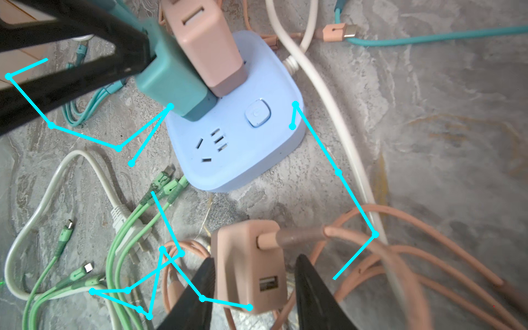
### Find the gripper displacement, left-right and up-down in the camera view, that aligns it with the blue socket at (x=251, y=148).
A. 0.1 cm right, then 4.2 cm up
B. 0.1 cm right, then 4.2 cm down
A

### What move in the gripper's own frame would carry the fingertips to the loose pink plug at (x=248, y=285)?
0.0 cm left, then 0.1 cm down, then 0.8 cm back

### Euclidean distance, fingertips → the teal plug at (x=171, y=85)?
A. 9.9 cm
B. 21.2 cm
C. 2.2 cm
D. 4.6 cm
A

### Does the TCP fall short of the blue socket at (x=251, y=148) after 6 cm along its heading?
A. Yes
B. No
B

